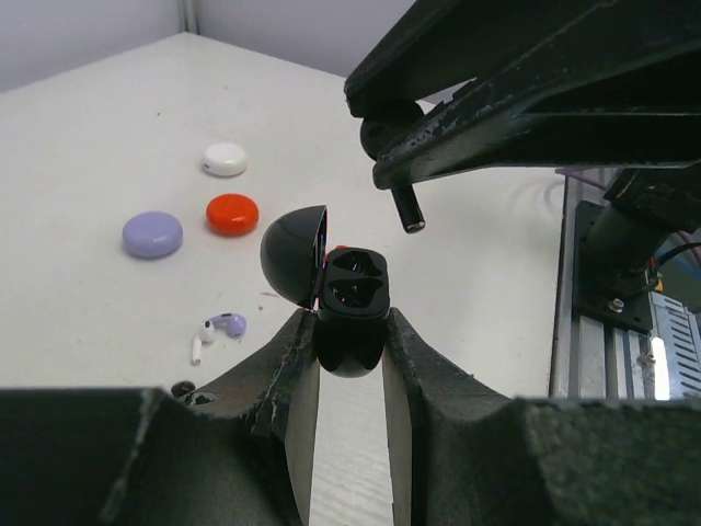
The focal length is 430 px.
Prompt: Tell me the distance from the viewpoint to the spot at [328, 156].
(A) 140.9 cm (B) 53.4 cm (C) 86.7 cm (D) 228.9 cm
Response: (B)

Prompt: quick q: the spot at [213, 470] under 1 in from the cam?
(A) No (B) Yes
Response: (A)

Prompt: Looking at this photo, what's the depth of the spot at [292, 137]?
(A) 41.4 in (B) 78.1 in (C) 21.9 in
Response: (C)

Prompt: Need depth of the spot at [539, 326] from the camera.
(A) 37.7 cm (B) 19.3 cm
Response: (A)

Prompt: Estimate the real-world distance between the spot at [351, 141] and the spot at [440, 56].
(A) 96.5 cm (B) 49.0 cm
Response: (B)

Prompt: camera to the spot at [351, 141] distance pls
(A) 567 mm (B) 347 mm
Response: (A)

